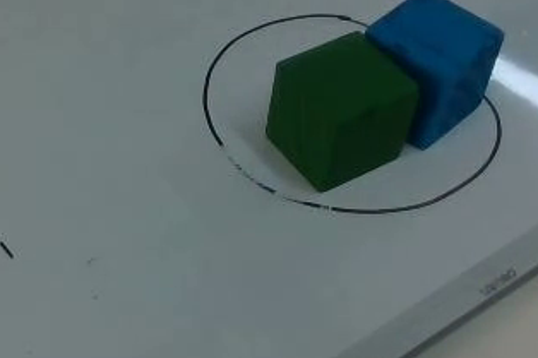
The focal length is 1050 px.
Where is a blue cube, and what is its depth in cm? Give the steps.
Pixel: (444, 45)
Edge pixels: (399, 5), (472, 111)
Size in the image = √((472 - 399)² + (111 - 5)²) = 129 px
Actual size ≈ 6.6 cm
Depth = focal length × actual size / size in the image = 1050 × 6.6 / 129 = 53.7 cm
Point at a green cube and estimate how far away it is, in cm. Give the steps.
Pixel: (345, 101)
Edge pixels: (273, 142), (406, 75)
Size in the image = √((406 - 273)² + (142 - 75)²) = 149 px
Actual size ≈ 7.1 cm
Depth = focal length × actual size / size in the image = 1050 × 7.1 / 149 = 50.0 cm
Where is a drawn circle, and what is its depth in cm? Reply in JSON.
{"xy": [249, 165], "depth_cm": 53.3}
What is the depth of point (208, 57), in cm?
58.8
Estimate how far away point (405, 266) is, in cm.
49.0
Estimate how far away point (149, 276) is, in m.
0.487
